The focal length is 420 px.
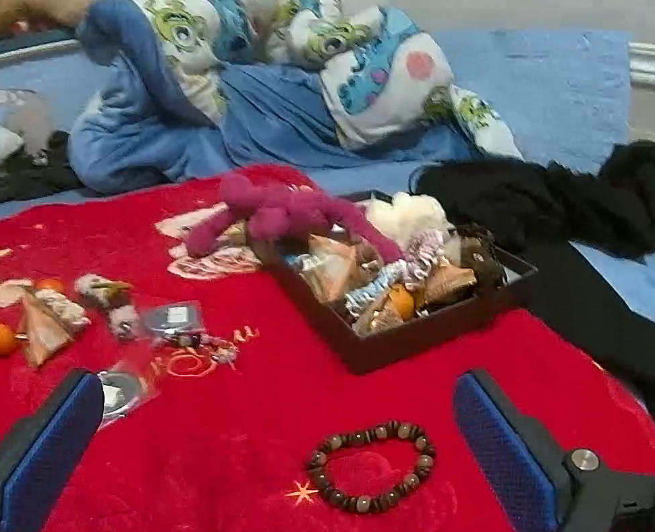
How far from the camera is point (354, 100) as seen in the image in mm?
994

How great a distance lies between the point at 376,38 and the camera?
101.5cm

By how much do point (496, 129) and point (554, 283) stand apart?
68.6 centimetres

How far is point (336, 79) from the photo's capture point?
1.022 meters

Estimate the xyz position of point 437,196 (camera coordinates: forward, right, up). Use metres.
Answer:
(0.661, 0.182, 0.112)

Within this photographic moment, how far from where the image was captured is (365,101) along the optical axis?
0.987 meters

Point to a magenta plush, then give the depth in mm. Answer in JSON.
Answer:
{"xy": [280, 214], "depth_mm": 462}

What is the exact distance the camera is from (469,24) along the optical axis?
1077mm

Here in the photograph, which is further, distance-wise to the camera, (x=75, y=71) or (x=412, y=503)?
(x=75, y=71)

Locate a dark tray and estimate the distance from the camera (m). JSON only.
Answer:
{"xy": [421, 326], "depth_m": 0.323}

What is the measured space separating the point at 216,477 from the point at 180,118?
3.110 ft

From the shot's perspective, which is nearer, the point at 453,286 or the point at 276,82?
the point at 453,286

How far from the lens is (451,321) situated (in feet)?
1.113

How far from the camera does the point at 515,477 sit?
7.6cm

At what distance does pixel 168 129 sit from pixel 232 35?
1.152 ft

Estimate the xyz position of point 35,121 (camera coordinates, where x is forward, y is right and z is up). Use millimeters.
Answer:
(1136, -1019, 510)

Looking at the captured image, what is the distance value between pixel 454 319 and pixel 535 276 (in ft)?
0.364

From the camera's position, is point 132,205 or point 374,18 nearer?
point 132,205

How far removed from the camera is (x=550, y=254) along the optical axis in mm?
487

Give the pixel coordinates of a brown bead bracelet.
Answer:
(371, 467)
